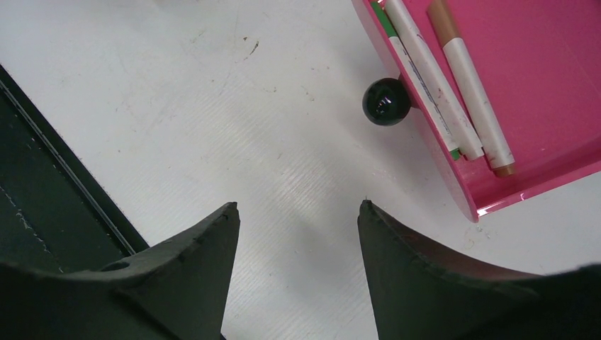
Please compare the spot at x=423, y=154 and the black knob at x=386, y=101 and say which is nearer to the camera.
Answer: The black knob at x=386, y=101
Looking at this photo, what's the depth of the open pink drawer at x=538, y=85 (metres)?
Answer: 0.190 m
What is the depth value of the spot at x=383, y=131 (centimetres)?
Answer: 31.8 cm
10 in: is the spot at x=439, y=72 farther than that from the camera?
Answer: No
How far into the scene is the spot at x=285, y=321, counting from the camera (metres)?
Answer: 0.304 m
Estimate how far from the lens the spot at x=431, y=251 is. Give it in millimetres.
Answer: 87 mm
